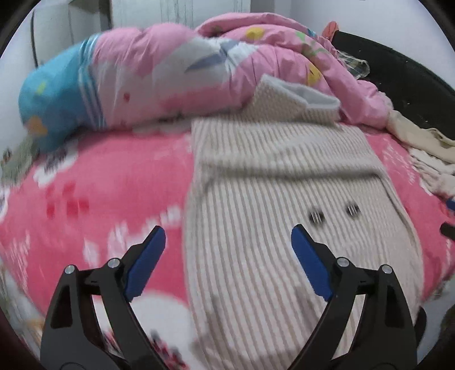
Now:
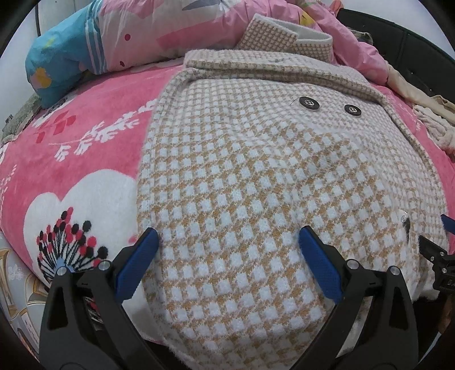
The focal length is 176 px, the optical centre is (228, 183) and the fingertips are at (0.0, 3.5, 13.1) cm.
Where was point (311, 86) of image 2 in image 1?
[318, 185]
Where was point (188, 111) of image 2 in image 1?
[214, 232]
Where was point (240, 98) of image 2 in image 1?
[257, 212]
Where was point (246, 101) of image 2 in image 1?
[262, 217]
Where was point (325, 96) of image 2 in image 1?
[330, 198]
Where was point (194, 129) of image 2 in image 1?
[224, 258]
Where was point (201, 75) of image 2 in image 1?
[217, 176]
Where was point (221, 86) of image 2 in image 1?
[238, 194]
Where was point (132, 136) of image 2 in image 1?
[169, 264]
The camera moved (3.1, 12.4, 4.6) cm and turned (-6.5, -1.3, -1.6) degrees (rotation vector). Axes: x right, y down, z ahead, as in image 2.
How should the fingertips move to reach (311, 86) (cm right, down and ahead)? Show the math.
Same point in image 1: (318, 185)
Lens distortion: too large to triangulate
Depth ≈ 21.6 cm
Right of the camera ≈ 12.5 cm
Down from the camera ≈ -14.7 cm
From the fingertips = (right, down, depth) − fingertips = (12.5, -14.7, 21.6) − (0.0, 3.5, 13.1) = (12.5, -18.2, 8.5) cm
Would the fingertips close on that exact spot? no
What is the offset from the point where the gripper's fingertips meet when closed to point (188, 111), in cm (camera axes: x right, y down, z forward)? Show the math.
Same point in image 1: (214, 232)
Lens distortion: too large to triangulate
Depth ≈ 18.1 cm
Right of the camera ≈ -4.4 cm
Down from the camera ≈ -8.0 cm
From the fingertips = (right, down, depth) − fingertips = (-4.4, -8.0, 18.1) − (0.0, 3.5, 13.1) = (-4.4, -11.5, 5.0) cm
Would the fingertips close on that exact spot? no
